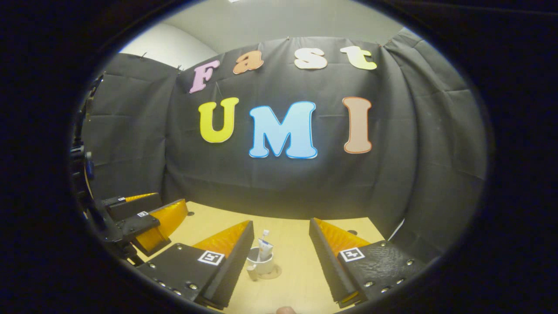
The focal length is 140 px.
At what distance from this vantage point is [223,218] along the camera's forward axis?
0.65m

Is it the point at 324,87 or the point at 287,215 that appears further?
the point at 287,215

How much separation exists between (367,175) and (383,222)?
1.198 ft

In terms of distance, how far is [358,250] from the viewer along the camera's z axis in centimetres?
6.5

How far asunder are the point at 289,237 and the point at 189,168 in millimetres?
780

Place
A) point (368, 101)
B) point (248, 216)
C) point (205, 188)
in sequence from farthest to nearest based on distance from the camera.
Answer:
point (205, 188) → point (248, 216) → point (368, 101)

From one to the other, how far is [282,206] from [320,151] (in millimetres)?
367

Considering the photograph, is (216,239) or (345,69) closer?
(216,239)

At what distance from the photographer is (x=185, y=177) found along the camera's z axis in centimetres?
82.7

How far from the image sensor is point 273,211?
0.71m

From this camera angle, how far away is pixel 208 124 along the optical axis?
76.1cm

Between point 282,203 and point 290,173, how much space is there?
187 mm

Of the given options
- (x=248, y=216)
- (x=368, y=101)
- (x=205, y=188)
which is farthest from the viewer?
(x=205, y=188)

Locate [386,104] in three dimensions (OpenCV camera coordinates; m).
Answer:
(0.561, -0.340, 0.516)

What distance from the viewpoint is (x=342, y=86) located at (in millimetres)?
570

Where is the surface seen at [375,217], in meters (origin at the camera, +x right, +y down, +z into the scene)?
(0.535, 0.357, 0.583)

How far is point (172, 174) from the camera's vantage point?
33.63 inches

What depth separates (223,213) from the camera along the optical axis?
702 millimetres

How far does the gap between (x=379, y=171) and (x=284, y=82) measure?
0.72m

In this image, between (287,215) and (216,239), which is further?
(287,215)

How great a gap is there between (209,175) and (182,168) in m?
0.28

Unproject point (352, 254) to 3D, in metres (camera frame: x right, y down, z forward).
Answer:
(0.048, 0.070, 0.063)
